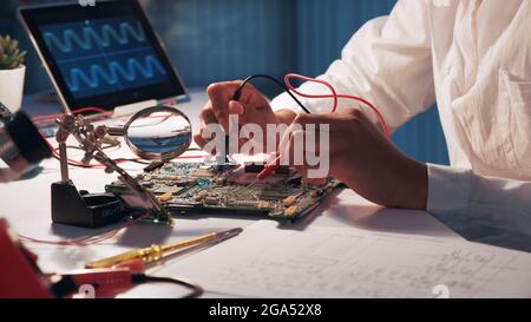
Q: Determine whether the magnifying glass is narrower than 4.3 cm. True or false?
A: false
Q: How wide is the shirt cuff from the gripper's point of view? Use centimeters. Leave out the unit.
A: 6
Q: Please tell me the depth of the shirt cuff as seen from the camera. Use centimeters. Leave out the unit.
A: 126
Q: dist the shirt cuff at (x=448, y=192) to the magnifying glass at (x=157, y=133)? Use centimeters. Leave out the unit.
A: 35
